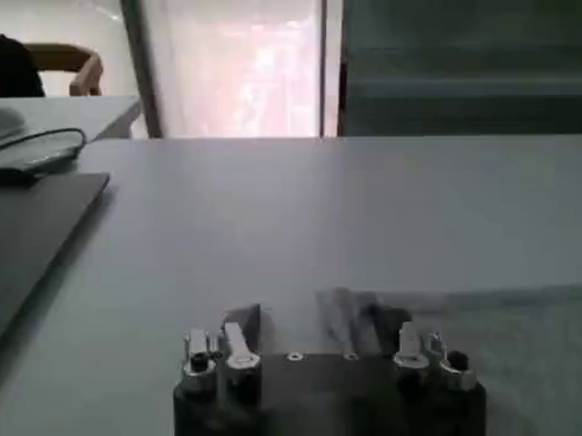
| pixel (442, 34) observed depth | 122.1 cm |
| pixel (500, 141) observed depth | 45.2 cm |
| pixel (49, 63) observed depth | 135.7 cm |
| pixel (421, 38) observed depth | 122.7 cm |
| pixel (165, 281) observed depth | 25.5 cm |
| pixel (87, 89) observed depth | 109.5 cm |
